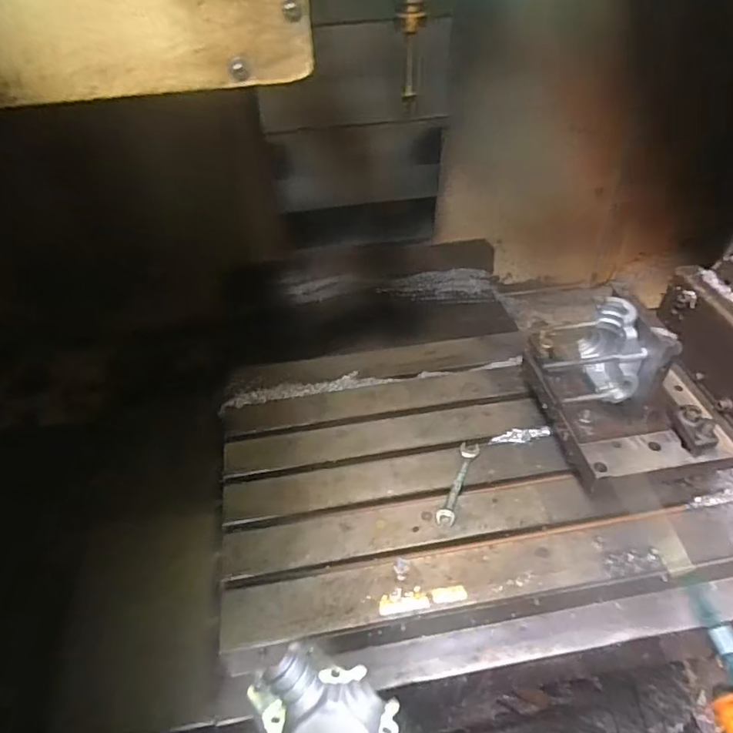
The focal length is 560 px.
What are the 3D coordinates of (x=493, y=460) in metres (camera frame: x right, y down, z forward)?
(0.235, 0.175, 1.041)

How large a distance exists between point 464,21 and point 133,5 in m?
1.450

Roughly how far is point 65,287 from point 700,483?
4.949 feet

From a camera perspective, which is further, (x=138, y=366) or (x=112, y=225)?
(x=138, y=366)

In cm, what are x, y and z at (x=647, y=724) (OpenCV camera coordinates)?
(56.6, 72.1, 113.0)

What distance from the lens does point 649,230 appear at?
220.8cm

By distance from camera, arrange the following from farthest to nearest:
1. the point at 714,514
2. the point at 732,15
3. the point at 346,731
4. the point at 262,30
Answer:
the point at 732,15 > the point at 714,514 > the point at 346,731 > the point at 262,30

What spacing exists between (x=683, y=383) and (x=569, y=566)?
384 millimetres

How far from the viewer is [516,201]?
2.050 metres

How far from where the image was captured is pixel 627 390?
2.768 ft

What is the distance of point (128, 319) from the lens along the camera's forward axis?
5.586 feet

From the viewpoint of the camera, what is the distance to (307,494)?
1.013 m

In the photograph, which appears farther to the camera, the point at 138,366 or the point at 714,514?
the point at 138,366

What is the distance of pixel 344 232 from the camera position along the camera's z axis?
1897mm

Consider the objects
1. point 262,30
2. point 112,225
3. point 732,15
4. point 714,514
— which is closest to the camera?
point 262,30

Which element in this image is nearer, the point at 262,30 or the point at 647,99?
the point at 262,30

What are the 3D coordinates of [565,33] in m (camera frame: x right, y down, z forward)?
(0.620, -1.037, 1.751)

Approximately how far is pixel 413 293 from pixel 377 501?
1238 mm

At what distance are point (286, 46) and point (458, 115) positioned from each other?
146.0 cm

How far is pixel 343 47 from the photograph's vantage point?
4.707 ft

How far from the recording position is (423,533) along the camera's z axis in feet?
3.089

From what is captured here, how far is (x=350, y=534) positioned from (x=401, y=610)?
156 mm

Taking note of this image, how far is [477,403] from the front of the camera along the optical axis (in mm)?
1167
